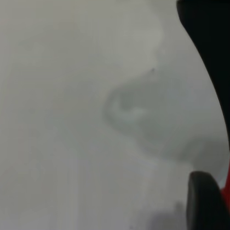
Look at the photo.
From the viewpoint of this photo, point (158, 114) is 0.29 metres away.
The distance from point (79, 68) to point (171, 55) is 0.09 metres.
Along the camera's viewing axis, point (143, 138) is 0.29 metres out.
